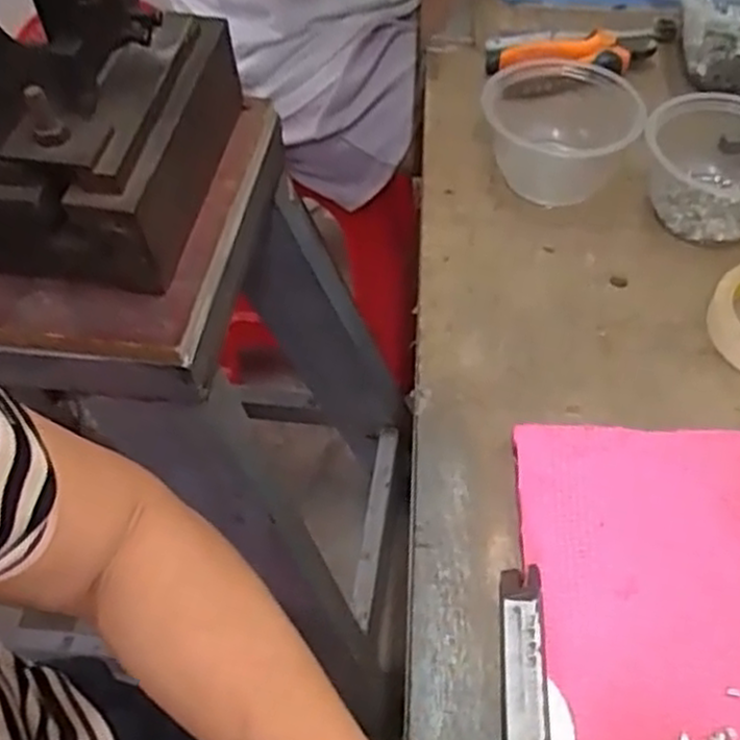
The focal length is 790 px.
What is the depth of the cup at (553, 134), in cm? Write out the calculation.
Edges: (483, 115), (646, 115)
Physical span ≈ 12.4 cm
Span in pixels = 646 - 483 = 163 px
Distance from the camera = focal length × physical span / span in pixels = 790 × 12.4 / 163 = 60.1 cm
